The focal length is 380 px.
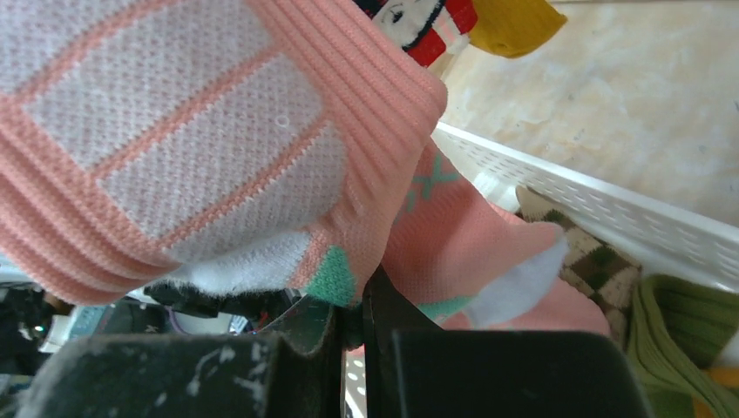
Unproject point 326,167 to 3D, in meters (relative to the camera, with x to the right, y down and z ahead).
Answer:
(-0.009, -0.009, 0.077)

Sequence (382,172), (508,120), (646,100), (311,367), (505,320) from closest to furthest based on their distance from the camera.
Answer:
(311,367) → (382,172) → (505,320) → (646,100) → (508,120)

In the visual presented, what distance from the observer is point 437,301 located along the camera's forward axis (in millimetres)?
138

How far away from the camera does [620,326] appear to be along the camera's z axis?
0.190 metres

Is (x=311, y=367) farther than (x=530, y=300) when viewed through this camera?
No

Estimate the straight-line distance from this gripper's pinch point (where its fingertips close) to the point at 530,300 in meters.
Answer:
0.074

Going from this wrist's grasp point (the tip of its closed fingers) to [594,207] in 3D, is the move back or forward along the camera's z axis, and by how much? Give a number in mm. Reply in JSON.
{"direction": "forward", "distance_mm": 81}

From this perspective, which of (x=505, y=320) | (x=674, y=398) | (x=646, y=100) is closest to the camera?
(x=505, y=320)

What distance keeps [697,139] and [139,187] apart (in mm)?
314

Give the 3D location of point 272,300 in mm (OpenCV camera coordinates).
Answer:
(-134, 121, 516)

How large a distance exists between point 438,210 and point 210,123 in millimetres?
90

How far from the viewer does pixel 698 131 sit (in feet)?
0.802

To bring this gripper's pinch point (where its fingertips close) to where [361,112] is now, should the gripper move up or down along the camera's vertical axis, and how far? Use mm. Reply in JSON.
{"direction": "up", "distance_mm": 42}

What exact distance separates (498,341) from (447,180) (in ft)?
0.351

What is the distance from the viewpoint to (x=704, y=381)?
0.148m

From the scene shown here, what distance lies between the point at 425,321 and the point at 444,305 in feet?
0.192

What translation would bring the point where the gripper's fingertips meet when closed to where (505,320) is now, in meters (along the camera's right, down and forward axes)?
(0.060, 0.025, 0.007)

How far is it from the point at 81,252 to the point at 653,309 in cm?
22.3

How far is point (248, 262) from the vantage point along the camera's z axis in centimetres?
8.6

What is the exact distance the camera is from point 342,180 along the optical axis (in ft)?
0.268

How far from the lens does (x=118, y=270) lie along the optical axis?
70mm

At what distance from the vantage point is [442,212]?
136 millimetres

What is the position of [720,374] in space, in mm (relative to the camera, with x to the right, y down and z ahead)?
(175, 82, 187)

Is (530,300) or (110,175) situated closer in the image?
(110,175)

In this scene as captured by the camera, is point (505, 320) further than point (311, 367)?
Yes

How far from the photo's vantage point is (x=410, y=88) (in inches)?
3.62
